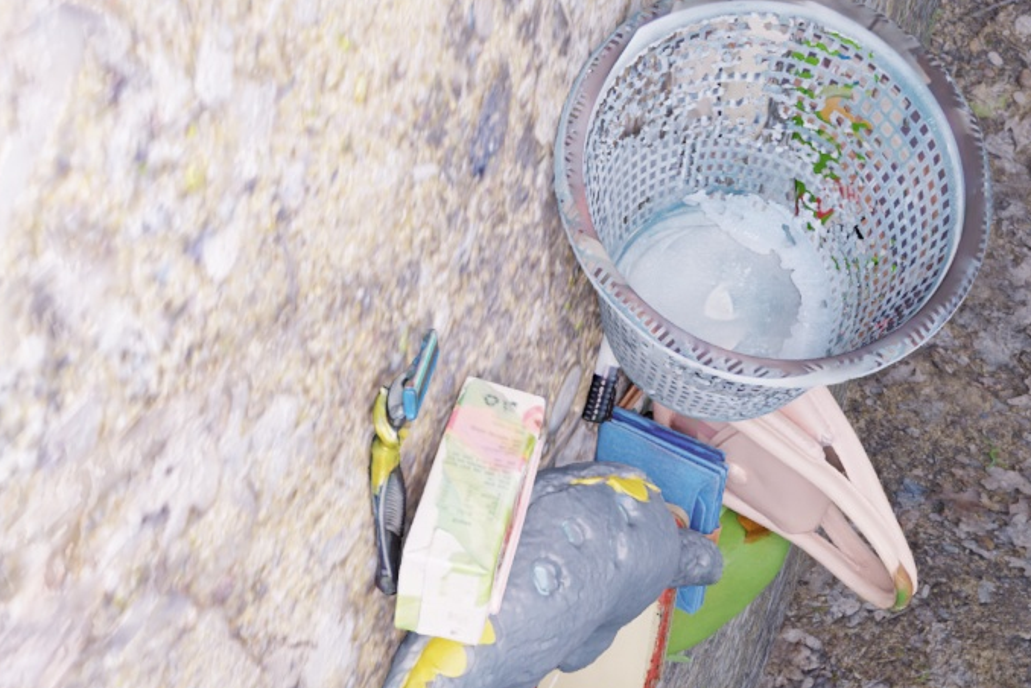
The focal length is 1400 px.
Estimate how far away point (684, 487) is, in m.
0.974
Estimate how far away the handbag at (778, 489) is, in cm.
100.6
